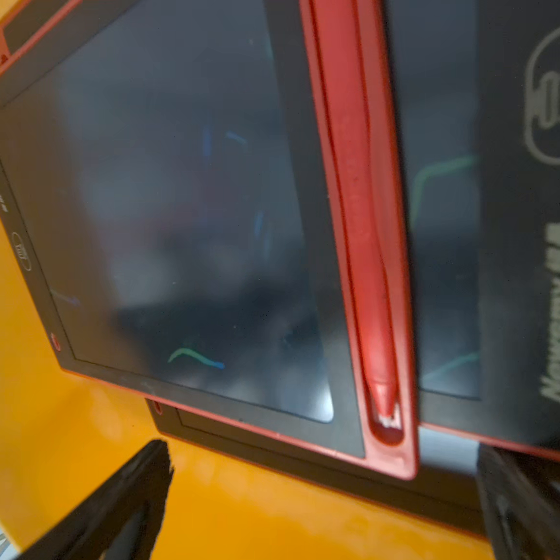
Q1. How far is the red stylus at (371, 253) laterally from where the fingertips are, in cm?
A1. Right by 1.1 centimetres

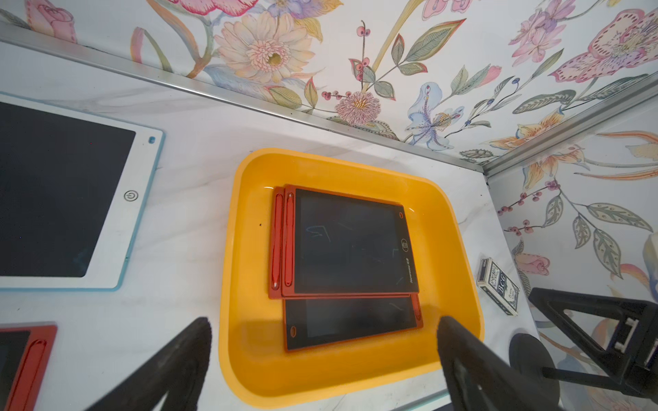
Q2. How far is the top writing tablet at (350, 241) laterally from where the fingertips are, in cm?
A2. Right by 3.7 centimetres

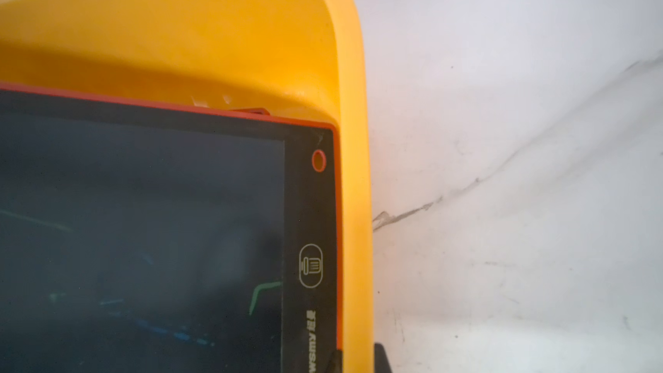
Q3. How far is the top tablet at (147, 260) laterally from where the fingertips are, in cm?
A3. Left by 7.7 centimetres

